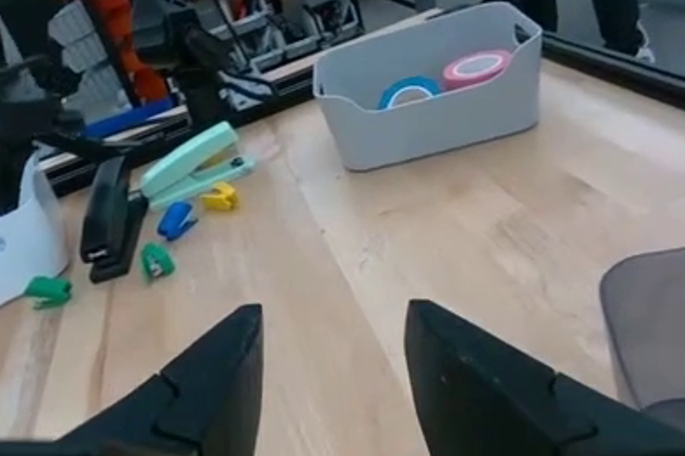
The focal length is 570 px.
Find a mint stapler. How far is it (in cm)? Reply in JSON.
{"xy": [203, 163], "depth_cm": 60.4}
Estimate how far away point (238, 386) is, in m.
0.075
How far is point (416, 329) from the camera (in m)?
0.098
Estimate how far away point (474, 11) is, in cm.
55.7
